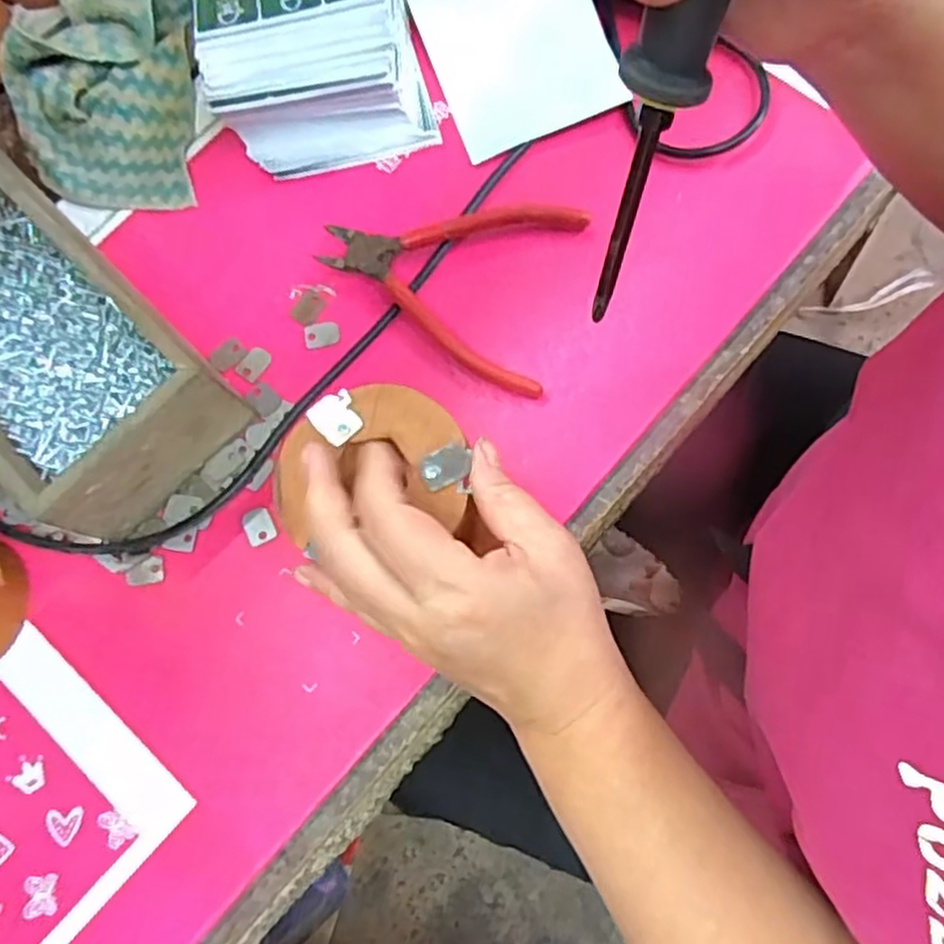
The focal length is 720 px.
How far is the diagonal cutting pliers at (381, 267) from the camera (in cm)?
40.5
